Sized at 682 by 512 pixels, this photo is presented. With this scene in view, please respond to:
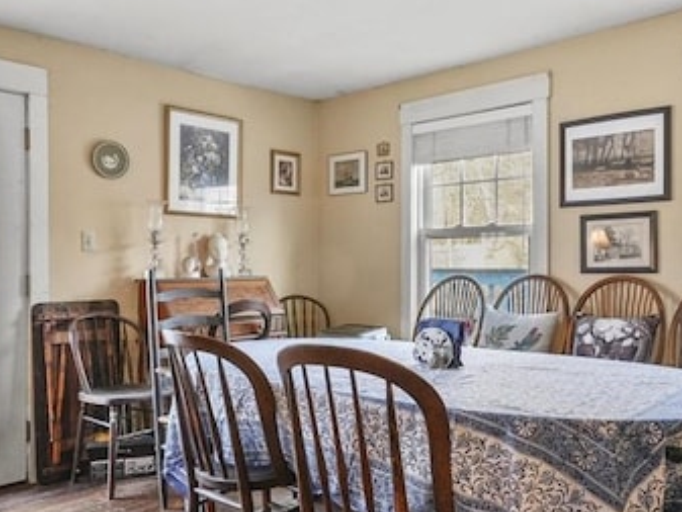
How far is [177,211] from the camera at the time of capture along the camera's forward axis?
13.5 feet

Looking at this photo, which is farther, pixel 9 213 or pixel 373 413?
pixel 9 213

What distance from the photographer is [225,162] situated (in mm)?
4378

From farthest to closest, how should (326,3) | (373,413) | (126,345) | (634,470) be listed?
(126,345)
(326,3)
(373,413)
(634,470)

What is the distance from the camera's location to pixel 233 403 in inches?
79.9

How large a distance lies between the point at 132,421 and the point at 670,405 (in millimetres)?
2989

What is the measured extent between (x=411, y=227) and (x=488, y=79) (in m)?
1.05

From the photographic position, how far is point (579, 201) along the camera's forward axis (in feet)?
11.6

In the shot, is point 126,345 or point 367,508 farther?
point 126,345

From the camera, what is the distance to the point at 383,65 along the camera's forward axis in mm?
4111

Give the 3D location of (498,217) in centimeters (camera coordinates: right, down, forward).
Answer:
(97, -23, 399)

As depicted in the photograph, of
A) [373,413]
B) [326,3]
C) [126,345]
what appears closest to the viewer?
[373,413]

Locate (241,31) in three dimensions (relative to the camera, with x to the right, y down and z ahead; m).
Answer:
(-0.52, -1.18, 3.53)

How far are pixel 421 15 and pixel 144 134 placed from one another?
1.79 m

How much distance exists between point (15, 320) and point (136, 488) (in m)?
1.07

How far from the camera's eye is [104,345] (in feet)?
12.2

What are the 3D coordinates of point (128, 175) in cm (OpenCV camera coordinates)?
(-123, -47, 392)

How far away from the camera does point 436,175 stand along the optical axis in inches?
171

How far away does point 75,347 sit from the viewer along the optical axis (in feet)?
11.4

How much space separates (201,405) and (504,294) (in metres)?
2.15

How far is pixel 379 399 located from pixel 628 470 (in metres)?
0.63

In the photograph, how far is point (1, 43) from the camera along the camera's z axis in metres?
3.46

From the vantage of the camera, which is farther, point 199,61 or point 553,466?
point 199,61
